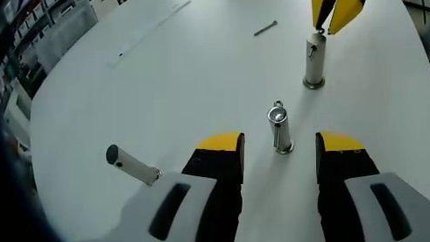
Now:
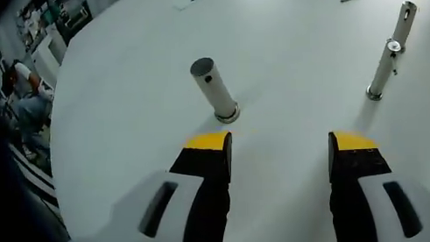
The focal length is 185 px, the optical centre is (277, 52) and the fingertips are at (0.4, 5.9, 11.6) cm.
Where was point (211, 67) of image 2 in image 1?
[117, 155]
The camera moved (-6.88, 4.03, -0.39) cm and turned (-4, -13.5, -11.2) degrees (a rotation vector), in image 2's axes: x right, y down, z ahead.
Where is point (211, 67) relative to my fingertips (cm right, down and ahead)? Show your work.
Same point in image 1: (117, 155)
Lens distortion: too large to triangulate
Depth ≈ 12.6 cm
Right of the camera ≈ -4.7 cm
Down from the camera ≈ 1.1 cm
Offset = (right, down, depth) - fingertips = (-4.7, 1.1, 12.6) - (0.4, 5.9, 11.6) = (-5.1, -4.8, 1.0) cm
Between the fingers? no
